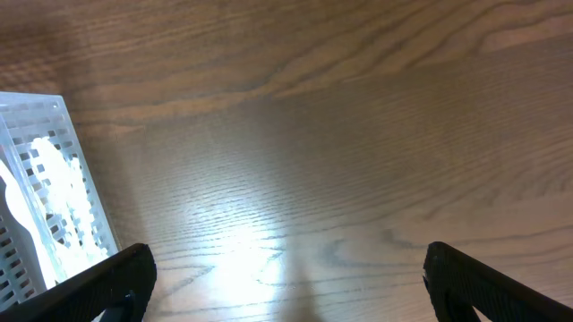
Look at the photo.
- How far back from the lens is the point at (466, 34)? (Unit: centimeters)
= 29.8
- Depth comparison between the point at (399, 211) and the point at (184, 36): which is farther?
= point at (399, 211)
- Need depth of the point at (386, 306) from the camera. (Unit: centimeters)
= 37.6
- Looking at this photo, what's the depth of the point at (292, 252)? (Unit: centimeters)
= 35.3
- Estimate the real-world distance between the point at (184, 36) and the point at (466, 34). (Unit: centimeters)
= 28.9
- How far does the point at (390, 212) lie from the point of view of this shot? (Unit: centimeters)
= 34.4
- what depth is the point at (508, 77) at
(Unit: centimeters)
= 30.9
